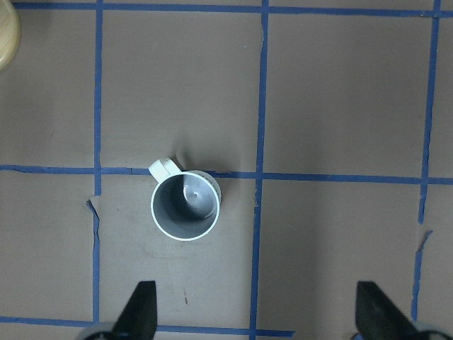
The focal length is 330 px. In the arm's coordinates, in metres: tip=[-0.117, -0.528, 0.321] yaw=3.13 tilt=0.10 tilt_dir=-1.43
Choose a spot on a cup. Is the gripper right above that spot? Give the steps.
Cup: pixel (186, 197)
Spot straight below the gripper: (242, 206)
Offset right in the picture ≈ -0.083 m
Offset up in the picture ≈ 0.015 m
Picture right, in the arm's axes = (cos(yaw), sin(yaw)) = (cos(3.13), sin(3.13)) = (-1.000, 0.012)
Picture up, in the arm's axes = (-sin(yaw), cos(yaw)) = (-0.012, -1.000)
Move = offset right × picture right + offset up × picture up = -0.083 × (-1.000, 0.012) + 0.015 × (-0.012, -1.000) = (0.083, -0.016) m
Goal = tip + move = (-0.117, -0.528) + (0.083, -0.016) = (-0.034, -0.544) m
Distance to move = √(0.083² + (-0.016)²) = 0.085 m
Lined up (within 0.02 m)? 0.085 ≥ 0.02, so no
